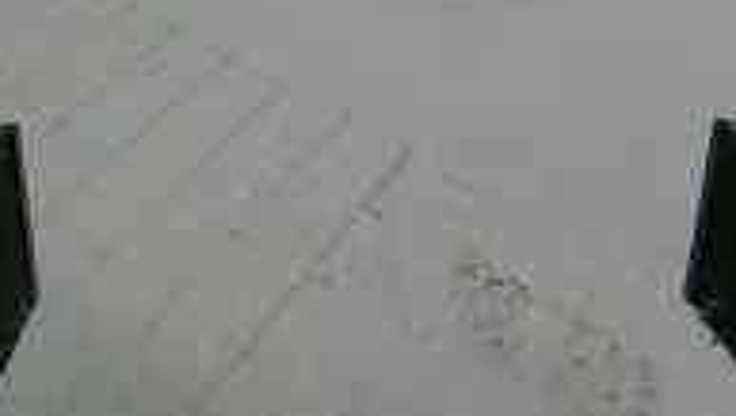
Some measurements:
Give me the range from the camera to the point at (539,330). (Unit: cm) 18.7 centimeters
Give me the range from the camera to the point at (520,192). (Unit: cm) 21.1 centimeters
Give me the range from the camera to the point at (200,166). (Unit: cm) 20.4 centimeters
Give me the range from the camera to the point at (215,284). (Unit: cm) 18.3 centimeters
